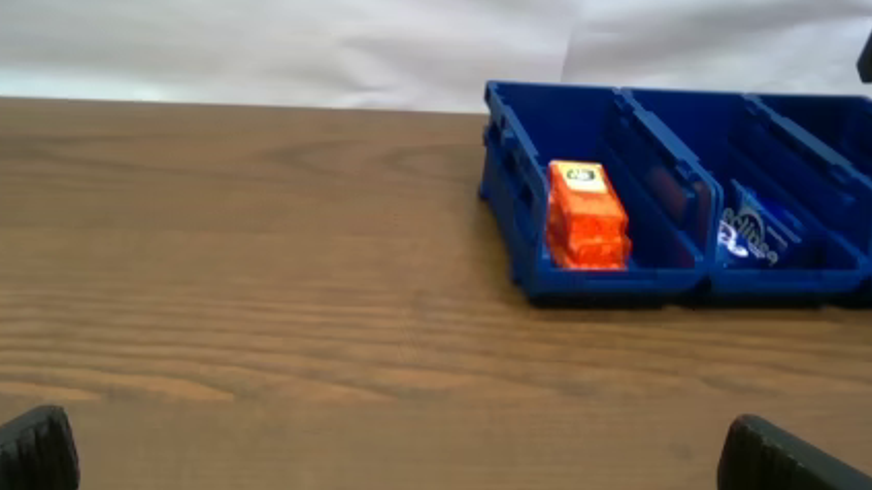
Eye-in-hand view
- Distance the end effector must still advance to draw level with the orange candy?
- 29.0cm
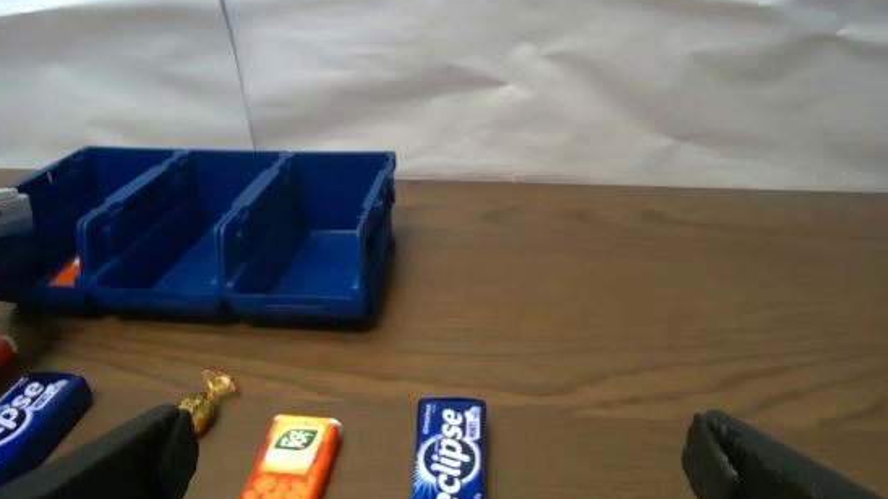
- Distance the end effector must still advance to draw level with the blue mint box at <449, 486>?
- 9.4cm
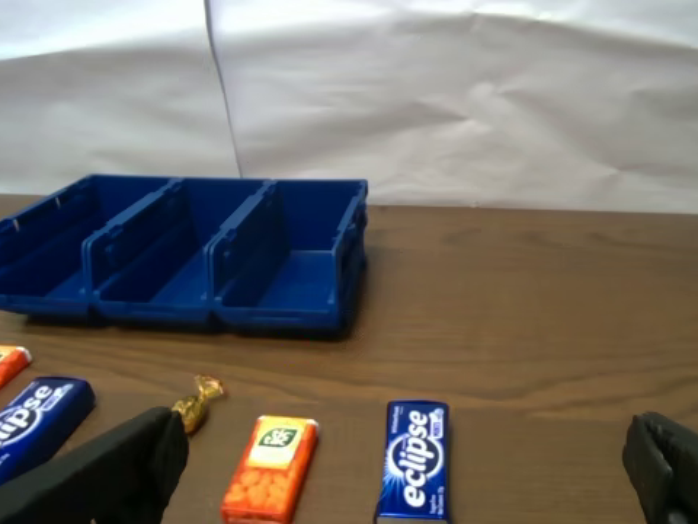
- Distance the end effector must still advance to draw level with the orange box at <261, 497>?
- 8.9cm
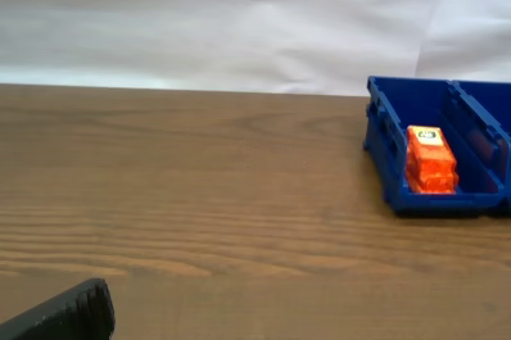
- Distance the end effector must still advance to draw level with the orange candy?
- 29.0cm
